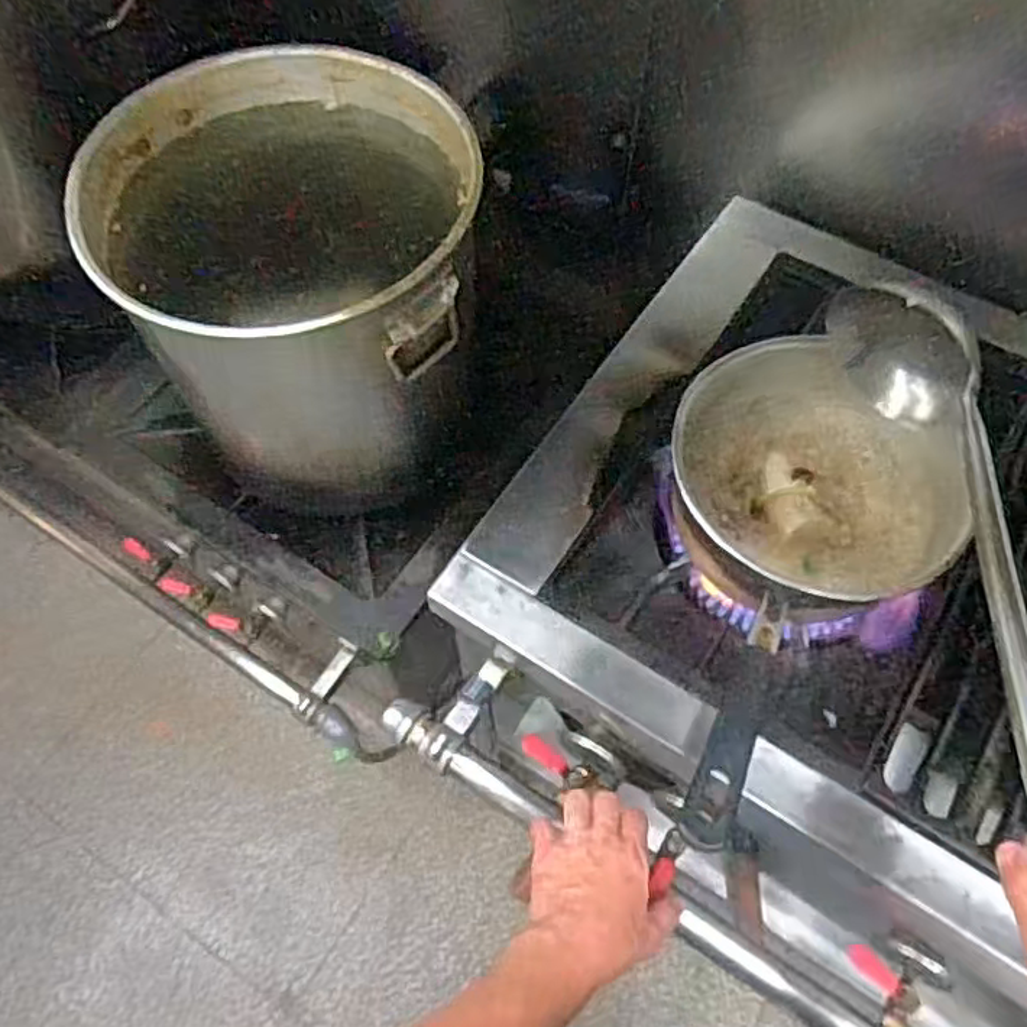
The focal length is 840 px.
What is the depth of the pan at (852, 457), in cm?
69.4
